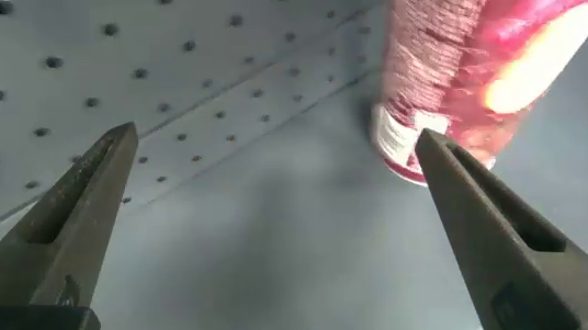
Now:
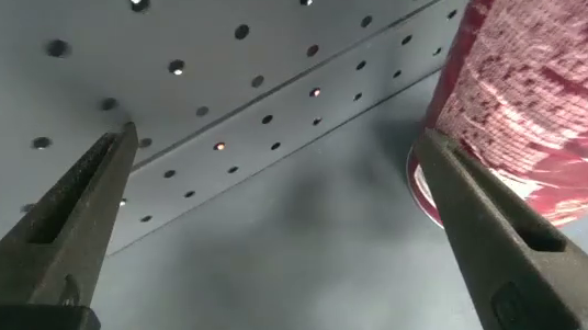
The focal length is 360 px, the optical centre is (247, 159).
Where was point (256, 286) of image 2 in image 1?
[252, 230]
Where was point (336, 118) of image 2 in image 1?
[314, 98]
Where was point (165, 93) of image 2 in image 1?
[180, 67]
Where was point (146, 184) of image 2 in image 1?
[162, 147]
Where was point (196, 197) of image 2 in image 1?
[202, 164]
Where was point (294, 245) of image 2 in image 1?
[282, 197]
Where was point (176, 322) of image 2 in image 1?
[187, 262]
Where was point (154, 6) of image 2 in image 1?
out of view
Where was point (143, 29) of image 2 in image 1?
[166, 16]
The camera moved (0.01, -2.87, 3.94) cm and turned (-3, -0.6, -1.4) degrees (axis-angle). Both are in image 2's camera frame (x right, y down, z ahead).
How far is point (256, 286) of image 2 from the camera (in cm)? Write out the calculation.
In image 1: (252, 230)
Lens distortion: small
Without the rotation = (252, 230) rotated by (3, 0.6, 1.4) degrees = (254, 211)
Shift in y = 211 − 286 = -75 px
Pixels from centre = 211 − 159 = 52 px
Depth = (focal length × move down − pixels from centre × move ahead) / shift = (360 × (-2.87) − 52 × 3.94) / (-75) = (-1033.2 − 204.88) / (-75) = -1238.08 / (-75) = 16.5 cm
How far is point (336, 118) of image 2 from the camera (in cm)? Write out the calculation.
In image 1: (314, 98)
Lens distortion: small
Without the rotation = (314, 98) rotated by (3, 0.6, 1.4) degrees = (320, 80)
Shift in y = 80 − 118 = -38 px
Pixels from centre = 80 − 159 = -79 px
Depth = (focal length × move down − pixels from centre × move ahead) / shift = (360 × (-2.87) − (-79) × 3.94) / (-38) = (-1033.2 − (-311.26)) / (-38) = -721.94 / (-38) = 19.0 cm
